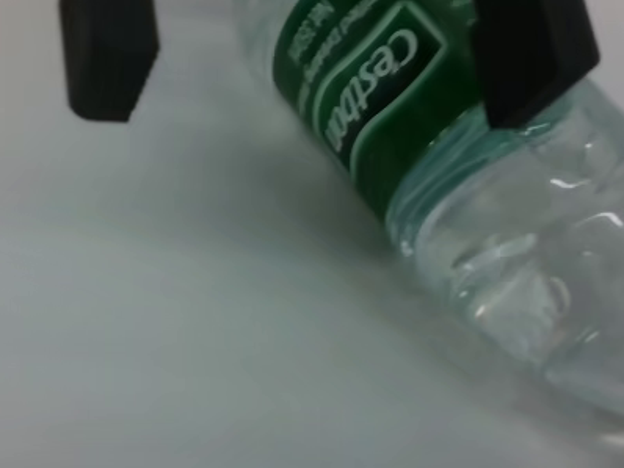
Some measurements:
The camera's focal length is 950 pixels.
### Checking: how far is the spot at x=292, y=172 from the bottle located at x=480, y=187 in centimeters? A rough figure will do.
7 centimeters

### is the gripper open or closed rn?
It's open, with a clear gap between the two fingers.

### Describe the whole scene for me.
A clear plastic bottle with a green Cestbon label lies at an angle on a plain, pale surface. Two black gripper fingers reach in from the top of the frame, and the right one overlaps the view of the bottle. The image is somewhat blurry.

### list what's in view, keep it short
Plastic bottle, two black gripper fingers, pale surface.

